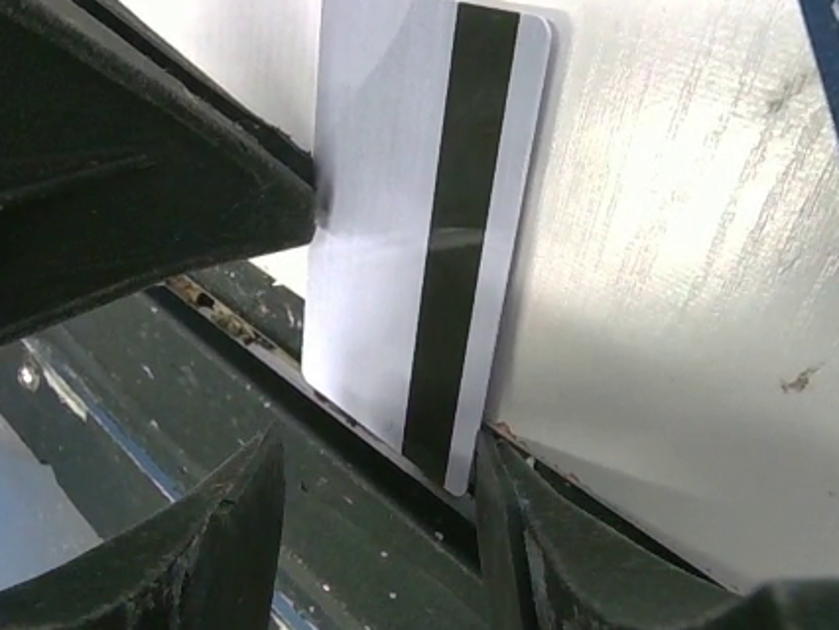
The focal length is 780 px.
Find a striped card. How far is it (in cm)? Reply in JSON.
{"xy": [428, 81], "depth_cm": 13.0}
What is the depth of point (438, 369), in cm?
14.7
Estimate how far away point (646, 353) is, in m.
0.115
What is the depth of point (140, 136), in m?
0.121
